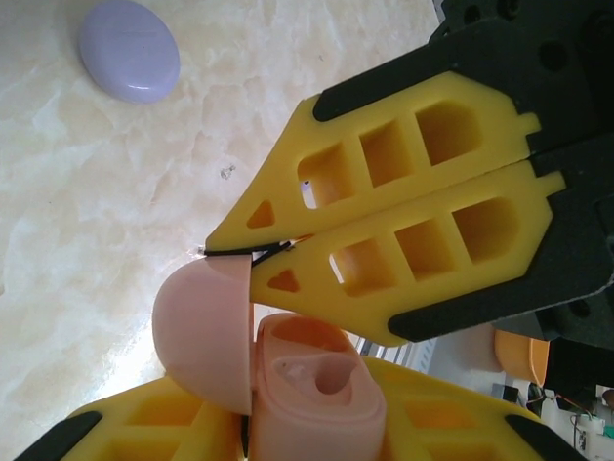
Looking through the camera, the point at (93, 161) is about 19.0 cm away.
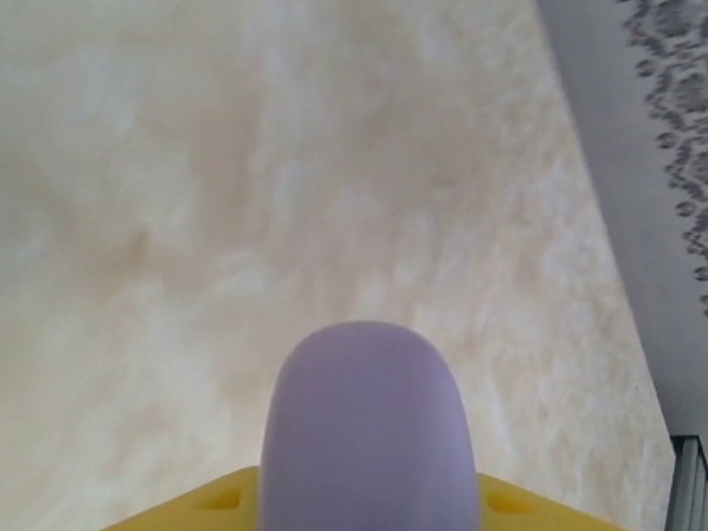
Looking through the camera, the point at (631, 336) is about 49.5 cm away.
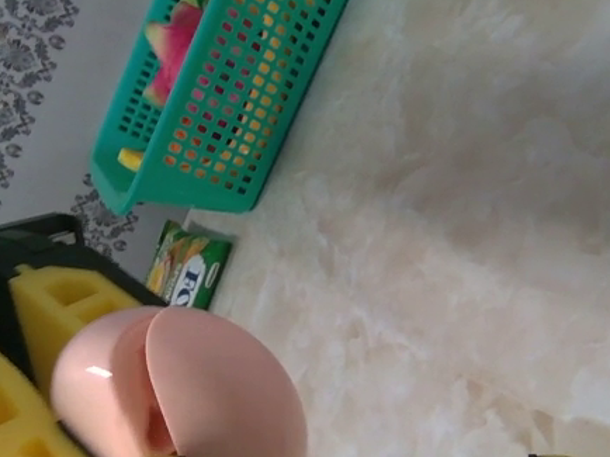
Looking through the camera, the point at (436, 214) is about 29.1 cm away.
